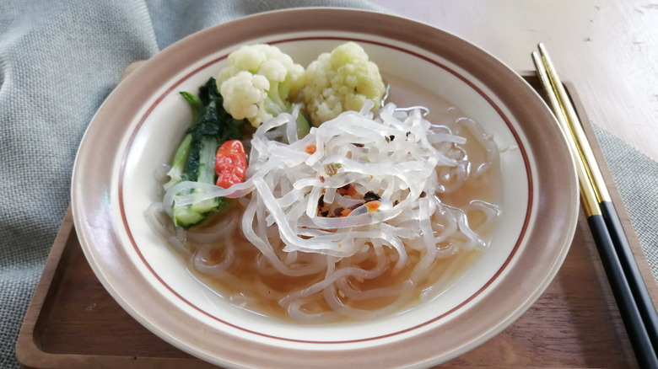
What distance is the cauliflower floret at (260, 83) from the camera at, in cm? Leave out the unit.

32.6

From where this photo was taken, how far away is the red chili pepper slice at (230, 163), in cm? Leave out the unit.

31.8

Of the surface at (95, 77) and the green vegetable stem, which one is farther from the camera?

surface at (95, 77)

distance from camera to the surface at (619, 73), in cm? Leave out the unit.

41.4

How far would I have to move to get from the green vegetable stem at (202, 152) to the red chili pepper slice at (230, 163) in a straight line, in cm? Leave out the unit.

1.7

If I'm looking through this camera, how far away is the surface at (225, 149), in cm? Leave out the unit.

32.2

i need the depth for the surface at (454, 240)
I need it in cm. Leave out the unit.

30.6

